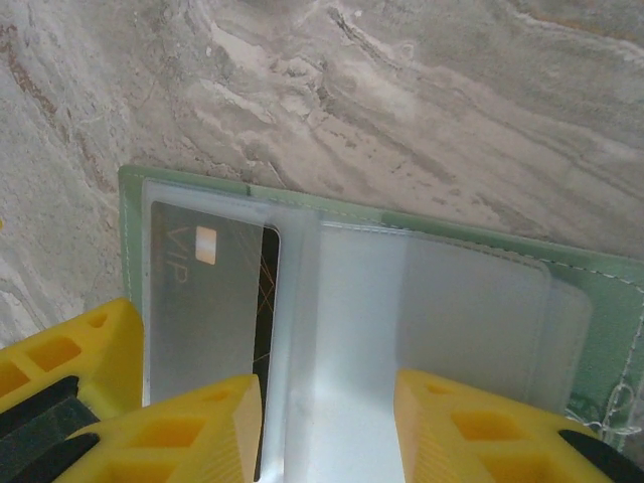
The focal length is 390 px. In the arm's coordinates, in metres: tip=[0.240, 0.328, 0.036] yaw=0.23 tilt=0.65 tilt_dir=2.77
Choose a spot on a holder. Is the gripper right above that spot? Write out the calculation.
Holder: at (604, 332)
Going straight down, the gripper lands at: (364, 362)
Gap right in the picture ≈ 0.055 m
Gap up in the picture ≈ 0.016 m
Picture right, in the arm's axes = (cos(yaw), sin(yaw)) = (cos(0.23), sin(0.23)) = (0.974, 0.228)
Picture up, in the arm's axes = (-sin(yaw), cos(yaw)) = (-0.228, 0.974)
Move = gap right × picture right + gap up × picture up = 0.055 × (0.974, 0.228) + 0.016 × (-0.228, 0.974) = (0.050, 0.028) m
Target = tip + move = (0.240, 0.328) + (0.050, 0.028) = (0.290, 0.356) m
Distance to move = √(0.050² + 0.028²) = 0.057 m
Lined up (within 0.02 m)? 0.057 ≥ 0.02, so no
